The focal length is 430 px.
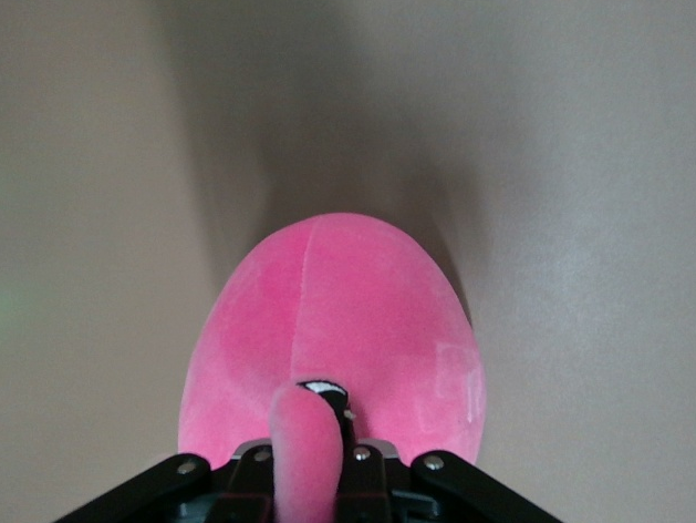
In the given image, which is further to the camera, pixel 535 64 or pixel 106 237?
pixel 106 237

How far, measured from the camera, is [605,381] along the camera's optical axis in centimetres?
24.8

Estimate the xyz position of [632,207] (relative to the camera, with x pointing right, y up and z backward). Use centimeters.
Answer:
(15.3, 2.9, -22.8)

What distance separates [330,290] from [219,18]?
212 mm

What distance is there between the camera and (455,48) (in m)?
0.241

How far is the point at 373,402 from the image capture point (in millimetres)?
160

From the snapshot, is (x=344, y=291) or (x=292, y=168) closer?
(x=344, y=291)

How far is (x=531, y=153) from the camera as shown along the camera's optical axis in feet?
0.783

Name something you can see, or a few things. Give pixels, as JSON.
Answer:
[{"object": "dark marking", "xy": [323, 388]}]

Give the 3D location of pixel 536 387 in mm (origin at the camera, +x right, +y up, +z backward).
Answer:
(115, -77, -260)

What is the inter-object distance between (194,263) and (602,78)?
0.284 m

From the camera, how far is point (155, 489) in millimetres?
102

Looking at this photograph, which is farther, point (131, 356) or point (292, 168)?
point (131, 356)

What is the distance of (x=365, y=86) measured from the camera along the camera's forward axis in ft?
0.852

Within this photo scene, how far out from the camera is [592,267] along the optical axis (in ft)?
0.786

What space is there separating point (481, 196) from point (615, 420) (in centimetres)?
15.4

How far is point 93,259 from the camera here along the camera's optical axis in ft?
1.148

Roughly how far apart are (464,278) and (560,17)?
15.0cm
